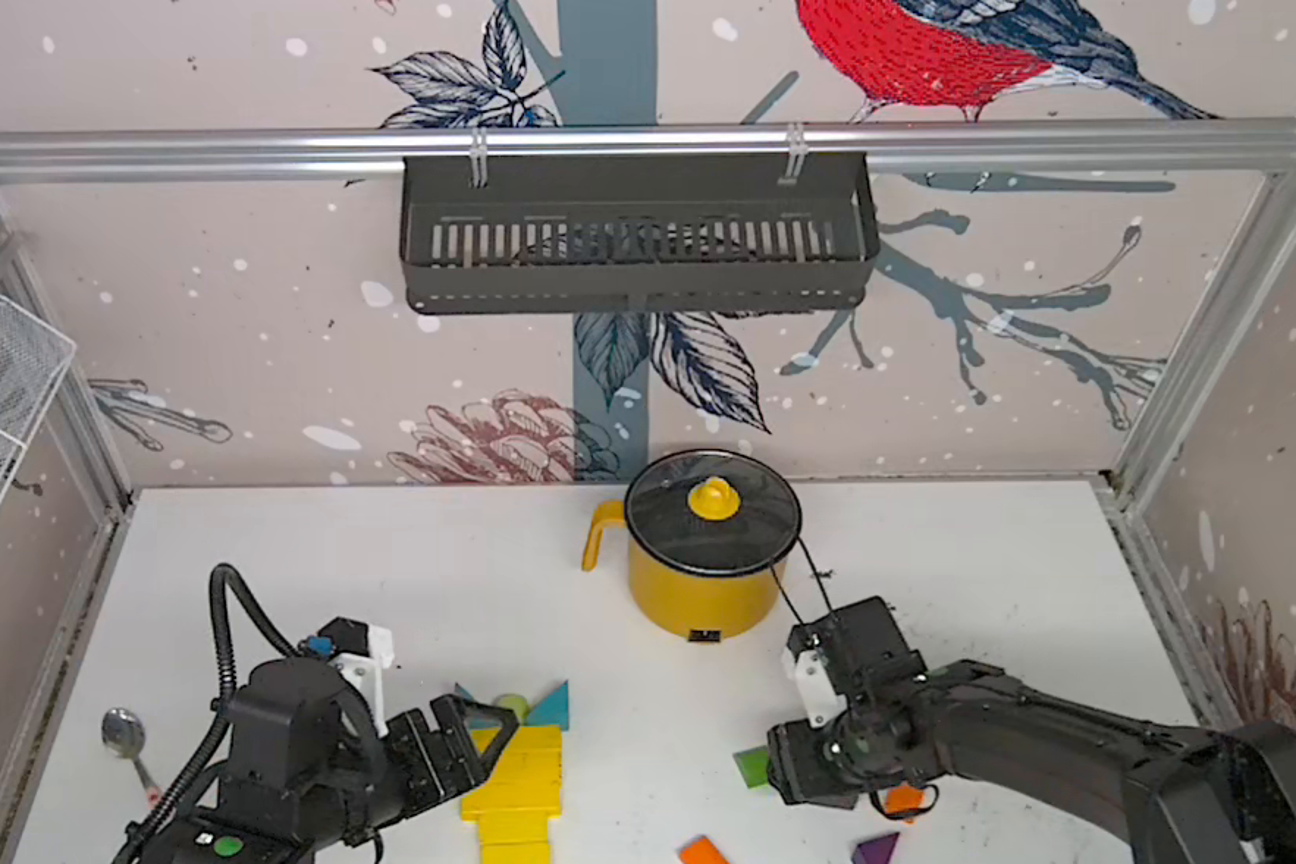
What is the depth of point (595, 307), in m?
1.100
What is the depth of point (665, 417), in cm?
121.3
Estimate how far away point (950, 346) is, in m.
1.144
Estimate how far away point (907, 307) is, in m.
1.094
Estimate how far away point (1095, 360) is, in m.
1.148
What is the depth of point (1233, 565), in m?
1.118
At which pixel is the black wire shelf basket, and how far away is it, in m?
(562, 253), 1.069 m
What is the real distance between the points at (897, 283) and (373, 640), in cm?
66.3
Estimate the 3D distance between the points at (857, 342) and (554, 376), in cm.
32.8
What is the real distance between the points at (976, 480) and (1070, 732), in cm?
72.9
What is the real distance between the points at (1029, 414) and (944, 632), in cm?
29.7
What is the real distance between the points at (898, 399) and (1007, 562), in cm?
21.6
